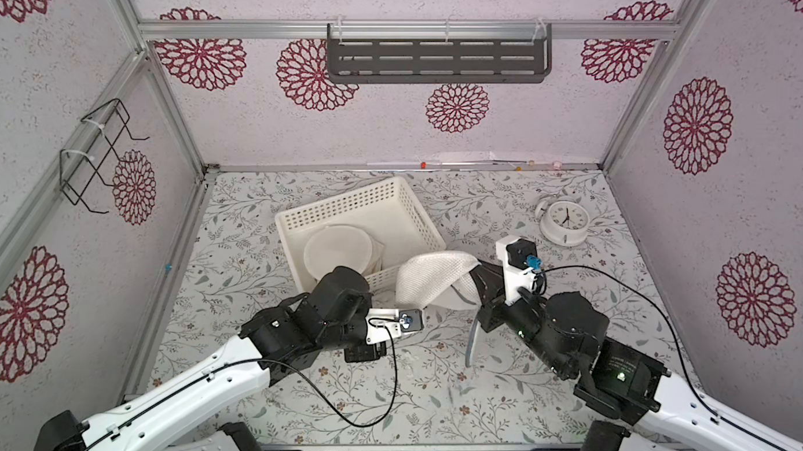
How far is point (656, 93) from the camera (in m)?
1.053
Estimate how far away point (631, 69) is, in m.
1.068
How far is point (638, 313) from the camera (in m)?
0.956
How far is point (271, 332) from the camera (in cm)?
53.0
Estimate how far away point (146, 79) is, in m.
1.017
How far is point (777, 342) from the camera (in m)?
0.748
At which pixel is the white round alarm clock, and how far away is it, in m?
(564, 222), 1.056 m
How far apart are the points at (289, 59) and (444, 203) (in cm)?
53.3
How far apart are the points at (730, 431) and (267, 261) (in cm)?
88.1
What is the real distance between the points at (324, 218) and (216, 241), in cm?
27.3
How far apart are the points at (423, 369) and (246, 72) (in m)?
0.800
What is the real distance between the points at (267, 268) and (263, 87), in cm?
45.3
